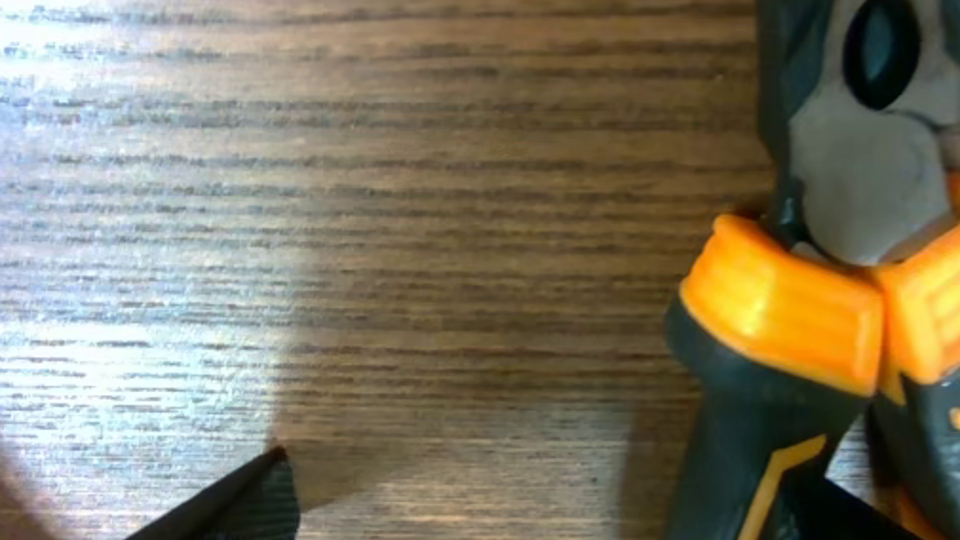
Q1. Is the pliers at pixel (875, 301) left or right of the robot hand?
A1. right

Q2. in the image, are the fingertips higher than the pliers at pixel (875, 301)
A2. no

